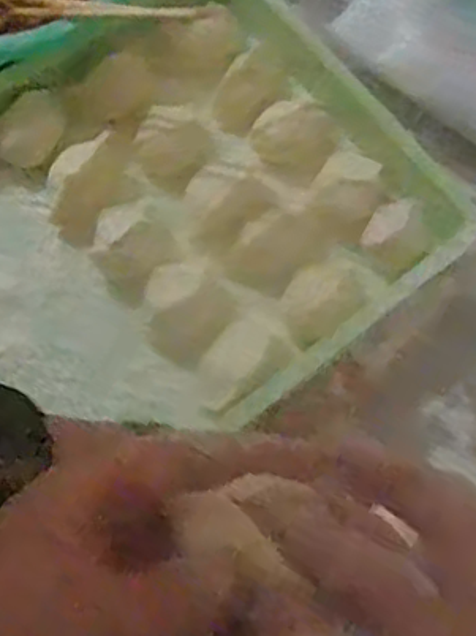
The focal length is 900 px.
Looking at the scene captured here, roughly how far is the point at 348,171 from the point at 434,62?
4.55 inches

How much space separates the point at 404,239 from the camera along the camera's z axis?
0.58m

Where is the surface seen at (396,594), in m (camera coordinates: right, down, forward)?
(0.091, 0.159, 0.551)

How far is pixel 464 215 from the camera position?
1.922 ft

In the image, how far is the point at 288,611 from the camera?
0.53 metres

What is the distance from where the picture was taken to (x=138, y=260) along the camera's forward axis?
0.55 metres

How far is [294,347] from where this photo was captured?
21.10 inches

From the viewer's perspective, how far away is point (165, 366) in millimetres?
552

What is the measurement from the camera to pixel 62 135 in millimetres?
589

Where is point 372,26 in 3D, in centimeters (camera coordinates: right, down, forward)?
(9.5, -20.6, 62.4)

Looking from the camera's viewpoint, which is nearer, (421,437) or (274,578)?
(274,578)

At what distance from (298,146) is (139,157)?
0.354 ft

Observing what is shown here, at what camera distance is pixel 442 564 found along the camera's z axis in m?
0.56

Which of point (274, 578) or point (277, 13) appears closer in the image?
point (274, 578)

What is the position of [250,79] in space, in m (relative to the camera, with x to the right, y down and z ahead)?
(0.009, -0.167, 0.617)

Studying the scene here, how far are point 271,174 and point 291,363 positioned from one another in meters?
0.13

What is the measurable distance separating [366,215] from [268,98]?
0.363ft

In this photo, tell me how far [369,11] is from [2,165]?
279 mm

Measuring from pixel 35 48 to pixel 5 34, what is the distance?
0.02 meters

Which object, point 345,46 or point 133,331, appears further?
point 345,46

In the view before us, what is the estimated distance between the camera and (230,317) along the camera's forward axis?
55.2 cm
